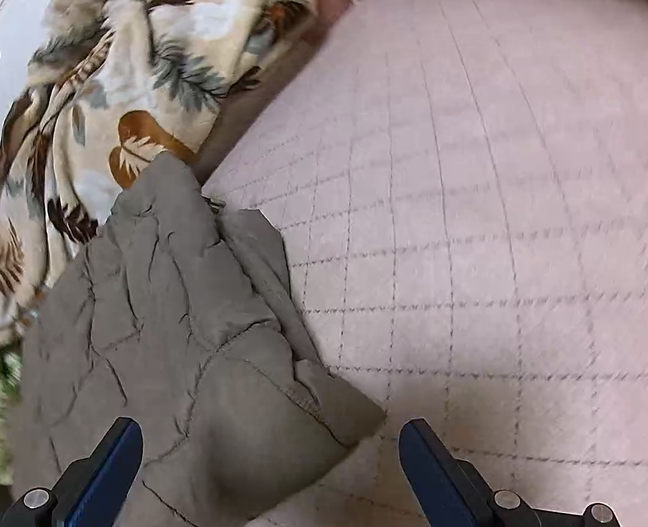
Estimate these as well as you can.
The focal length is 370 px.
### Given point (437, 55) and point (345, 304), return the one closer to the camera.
point (345, 304)

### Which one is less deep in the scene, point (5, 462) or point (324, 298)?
point (324, 298)

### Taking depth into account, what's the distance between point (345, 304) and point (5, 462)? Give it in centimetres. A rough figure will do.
94 cm

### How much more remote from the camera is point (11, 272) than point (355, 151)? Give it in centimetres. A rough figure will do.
17 cm

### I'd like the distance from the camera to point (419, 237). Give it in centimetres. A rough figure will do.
21 cm

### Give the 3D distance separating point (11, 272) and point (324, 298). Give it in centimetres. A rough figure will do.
55 cm

